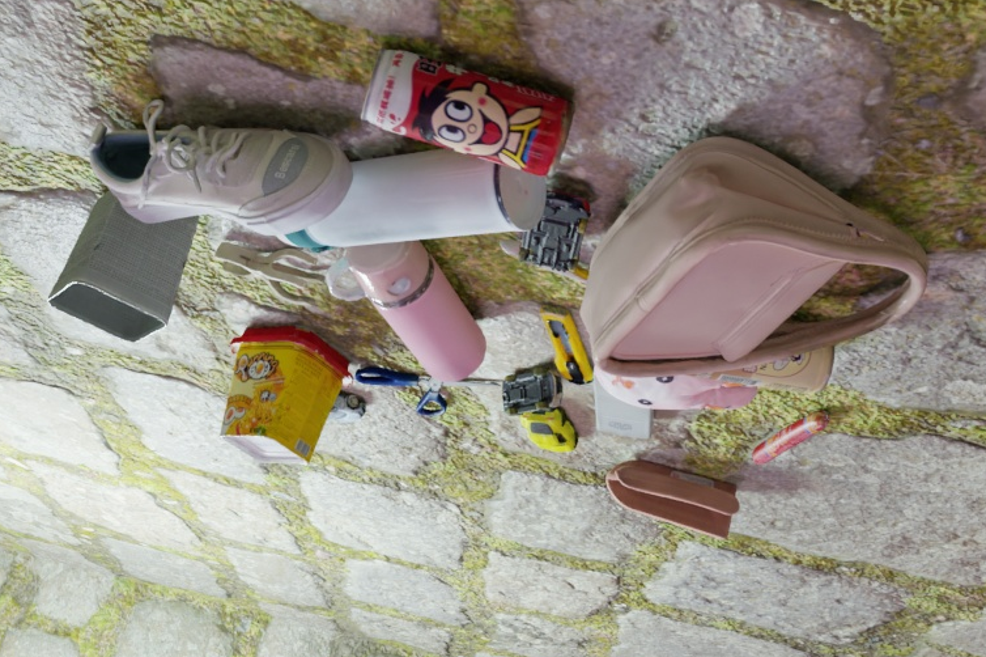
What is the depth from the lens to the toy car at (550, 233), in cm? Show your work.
Edge pixels: (562, 194), (549, 269)
True span parallel to the image plane ~ 5.8 cm
Apparent span = sqrt((562 - 549)**2 + (269 - 194)**2) = 76 px
Focal length ~ 1200 px
Depth = focal length * true span / apparent span = 1200 * 5.8 / 76 = 91.6 cm
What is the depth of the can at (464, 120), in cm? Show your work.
Edge pixels: (370, 82), (565, 138)
True span parallel to the image plane ~ 13.4 cm
Apparent span = sqrt((565 - 370)**2 + (138 - 82)**2) = 203 px
Depth = focal length * true span / apparent span = 1200 * 13.4 / 203 = 79.2 cm
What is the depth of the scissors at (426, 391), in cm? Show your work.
Edge pixels: (358, 368), (501, 383)
True span parallel to the image plane ~ 15.6 cm
Apparent span = sqrt((501 - 358)**2 + (383 - 368)**2) = 144 px
Depth = focal length * true span / apparent span = 1200 * 15.6 / 144 = 130.0 cm
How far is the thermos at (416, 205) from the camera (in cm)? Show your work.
Edge pixels: (284, 236), (543, 212)
True span parallel to the image plane ~ 19.7 cm
Apparent span = sqrt((543 - 284)**2 + (236 - 212)**2) = 260 px
Depth = focal length * true span / apparent span = 1200 * 19.7 / 260 = 90.9 cm
